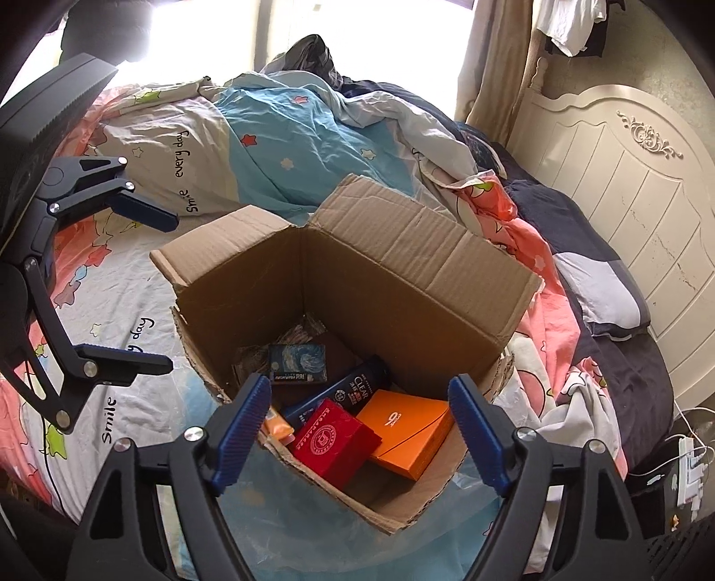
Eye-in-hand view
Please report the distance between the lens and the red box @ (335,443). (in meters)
roughly 0.214 m
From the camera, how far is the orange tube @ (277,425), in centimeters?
roughly 24.0 cm
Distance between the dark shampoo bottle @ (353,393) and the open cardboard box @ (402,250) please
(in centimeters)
roughly 16.1 cm
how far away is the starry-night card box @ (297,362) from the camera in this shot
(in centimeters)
roughly 29.4 cm
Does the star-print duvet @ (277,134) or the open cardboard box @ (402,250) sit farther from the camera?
the star-print duvet
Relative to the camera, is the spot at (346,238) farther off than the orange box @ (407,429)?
yep
